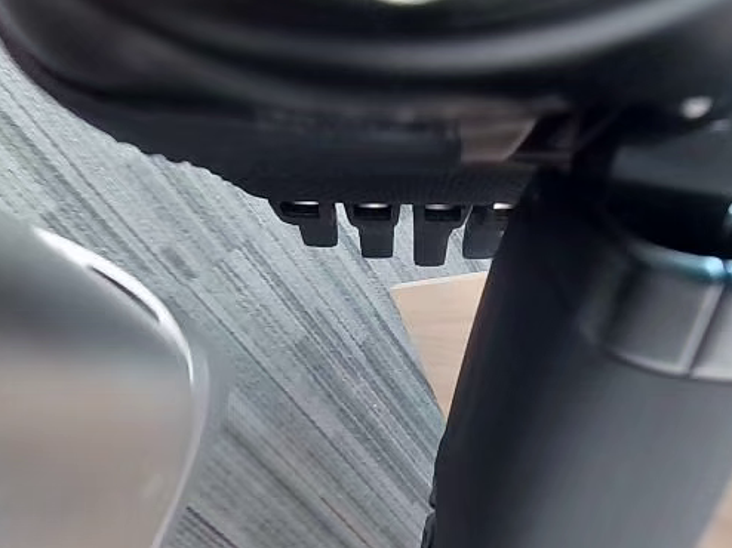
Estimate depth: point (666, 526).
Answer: 4.4 centimetres
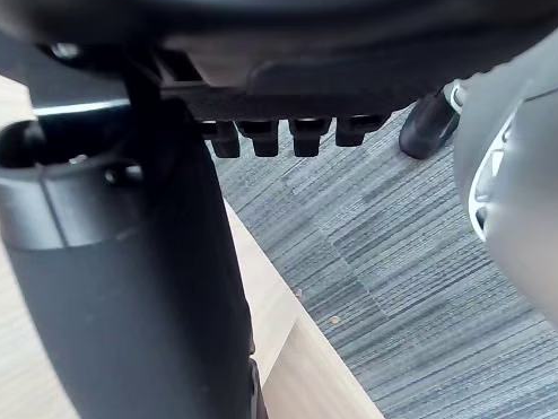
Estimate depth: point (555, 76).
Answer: 13.2 centimetres
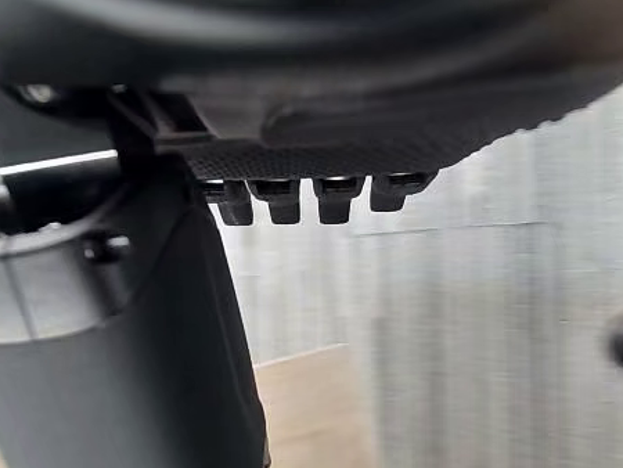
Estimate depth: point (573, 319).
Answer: 51.9 centimetres
